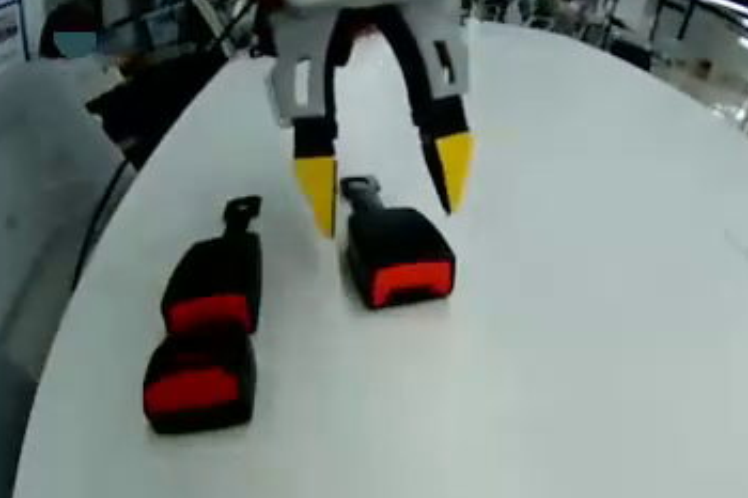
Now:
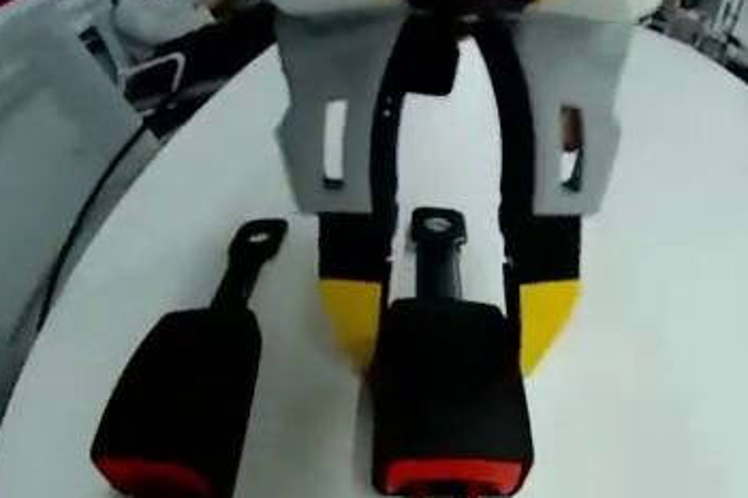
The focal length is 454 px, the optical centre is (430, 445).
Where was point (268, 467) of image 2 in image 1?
[278, 315]
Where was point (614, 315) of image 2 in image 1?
[491, 215]
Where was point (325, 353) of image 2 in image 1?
[305, 263]
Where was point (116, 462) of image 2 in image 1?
[181, 307]
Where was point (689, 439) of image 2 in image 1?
[557, 271]
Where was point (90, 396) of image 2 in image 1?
[135, 312]
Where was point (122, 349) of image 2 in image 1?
[155, 283]
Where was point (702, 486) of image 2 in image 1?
[572, 293]
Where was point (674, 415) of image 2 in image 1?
[543, 260]
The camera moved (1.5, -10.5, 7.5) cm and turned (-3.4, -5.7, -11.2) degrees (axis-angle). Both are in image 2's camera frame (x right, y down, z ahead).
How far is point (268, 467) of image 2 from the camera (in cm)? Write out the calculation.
Same point in image 1: (278, 315)
Lens distortion: too large to triangulate
Estimated depth ≈ 15.6 cm
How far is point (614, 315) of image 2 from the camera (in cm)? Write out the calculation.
Same point in image 1: (491, 215)
Lens distortion: too large to triangulate
Estimated depth ≈ 20.4 cm
